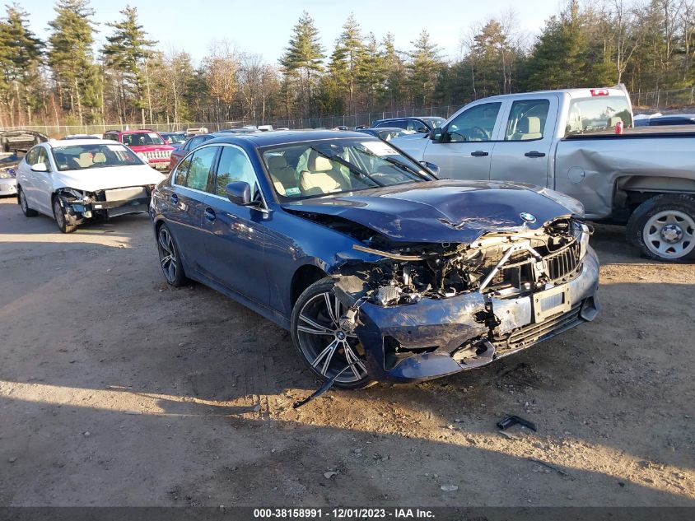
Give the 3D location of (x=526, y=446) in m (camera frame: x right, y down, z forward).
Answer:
(1.05, 1.09, 3.22)

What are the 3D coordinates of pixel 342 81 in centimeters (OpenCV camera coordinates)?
(-54, -2099, 6444)

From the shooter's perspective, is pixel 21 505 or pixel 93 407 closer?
pixel 21 505

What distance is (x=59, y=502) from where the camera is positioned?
299 centimetres

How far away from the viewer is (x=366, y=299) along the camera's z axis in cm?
349

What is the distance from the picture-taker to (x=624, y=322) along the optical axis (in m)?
4.94

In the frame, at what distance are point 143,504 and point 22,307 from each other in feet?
15.0

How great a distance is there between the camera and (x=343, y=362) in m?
3.92

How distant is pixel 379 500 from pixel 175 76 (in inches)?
2951

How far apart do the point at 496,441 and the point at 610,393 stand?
40.6 inches

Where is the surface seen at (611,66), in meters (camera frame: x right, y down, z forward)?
(21.76, -16.03, 45.23)

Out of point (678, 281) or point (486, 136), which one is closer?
point (678, 281)

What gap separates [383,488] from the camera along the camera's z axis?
2.94 metres

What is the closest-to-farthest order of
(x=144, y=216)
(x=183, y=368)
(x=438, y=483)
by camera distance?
(x=438, y=483)
(x=183, y=368)
(x=144, y=216)

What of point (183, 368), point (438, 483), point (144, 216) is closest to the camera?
point (438, 483)

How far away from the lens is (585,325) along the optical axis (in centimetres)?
489

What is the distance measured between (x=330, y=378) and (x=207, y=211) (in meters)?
2.40

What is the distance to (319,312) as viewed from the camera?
13.0 ft

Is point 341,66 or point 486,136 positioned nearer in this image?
point 486,136

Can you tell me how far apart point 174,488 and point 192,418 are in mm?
765

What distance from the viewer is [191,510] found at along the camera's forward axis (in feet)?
9.38

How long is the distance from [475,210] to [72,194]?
9328 millimetres

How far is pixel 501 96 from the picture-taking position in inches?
316
